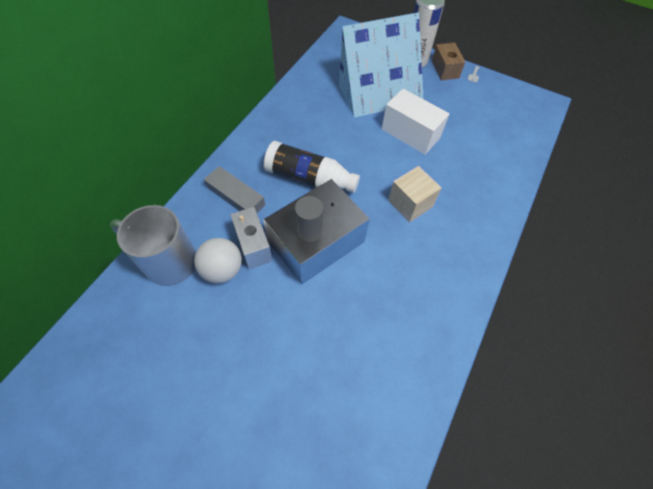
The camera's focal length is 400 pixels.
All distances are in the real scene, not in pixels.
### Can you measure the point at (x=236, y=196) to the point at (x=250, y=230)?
8.0 cm

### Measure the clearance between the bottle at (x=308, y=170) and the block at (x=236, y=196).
4.4 cm

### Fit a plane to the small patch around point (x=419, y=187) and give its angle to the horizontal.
0°

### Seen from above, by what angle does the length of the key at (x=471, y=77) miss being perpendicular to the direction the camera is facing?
66°

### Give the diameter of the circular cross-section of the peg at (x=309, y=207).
3.7 cm

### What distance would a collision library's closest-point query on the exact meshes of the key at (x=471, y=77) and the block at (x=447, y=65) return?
1.7 cm

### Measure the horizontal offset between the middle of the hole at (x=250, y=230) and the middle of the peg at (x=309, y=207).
9.0 cm

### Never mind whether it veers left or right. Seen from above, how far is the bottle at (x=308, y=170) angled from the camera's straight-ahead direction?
71°

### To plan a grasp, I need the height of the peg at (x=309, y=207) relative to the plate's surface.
5.9 cm

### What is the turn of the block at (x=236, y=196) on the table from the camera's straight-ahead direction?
55°

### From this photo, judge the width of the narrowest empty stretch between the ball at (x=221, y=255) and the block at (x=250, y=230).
0.5 cm

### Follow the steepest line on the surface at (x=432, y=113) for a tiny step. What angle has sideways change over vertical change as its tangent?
90°

